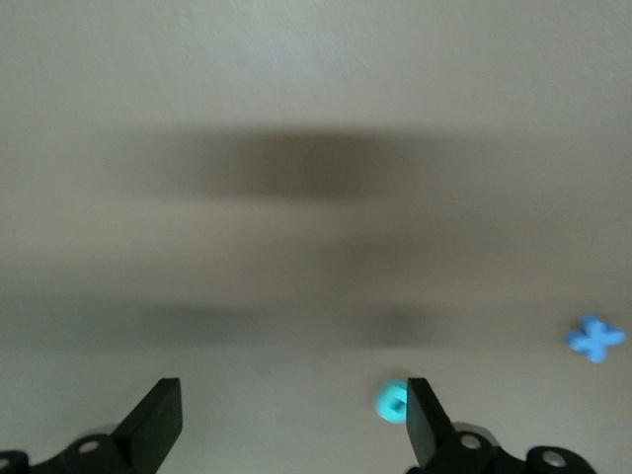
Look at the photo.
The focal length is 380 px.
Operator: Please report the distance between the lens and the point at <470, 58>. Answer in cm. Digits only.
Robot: 16.5
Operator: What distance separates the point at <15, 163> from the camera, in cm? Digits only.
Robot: 17.1
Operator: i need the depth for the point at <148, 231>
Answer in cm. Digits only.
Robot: 18.6
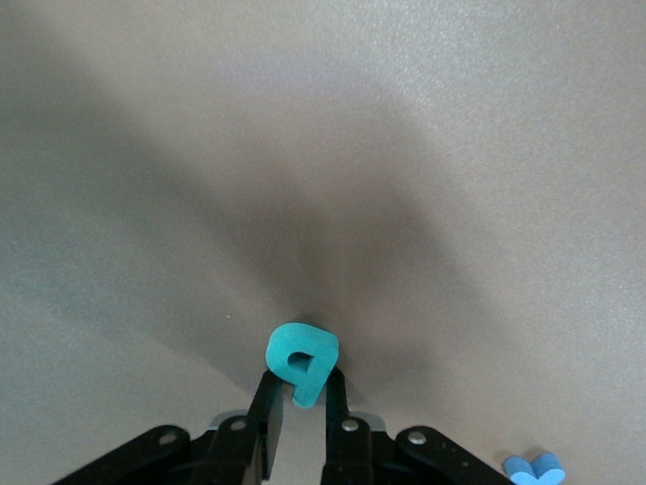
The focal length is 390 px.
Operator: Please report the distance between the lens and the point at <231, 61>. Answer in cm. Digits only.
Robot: 11.3
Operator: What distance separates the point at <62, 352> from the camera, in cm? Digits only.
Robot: 15.3
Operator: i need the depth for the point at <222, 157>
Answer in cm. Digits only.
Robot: 12.4
